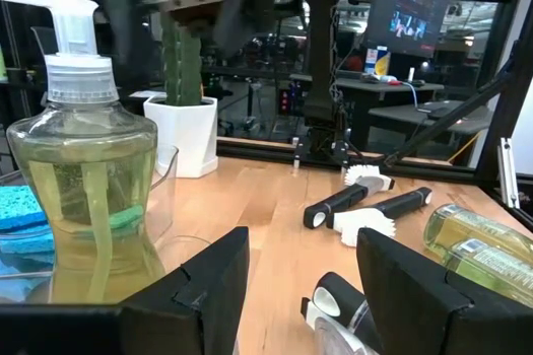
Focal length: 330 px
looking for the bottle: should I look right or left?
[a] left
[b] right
a
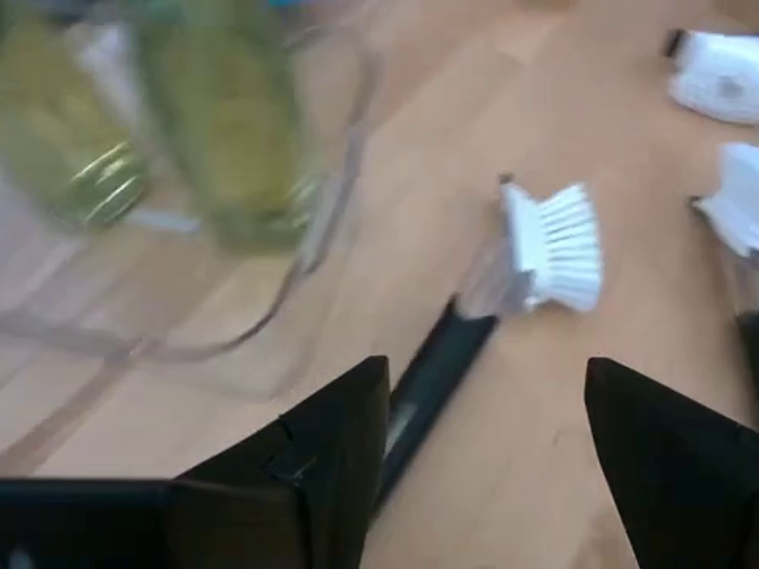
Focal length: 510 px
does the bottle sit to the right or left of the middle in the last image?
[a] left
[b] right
a
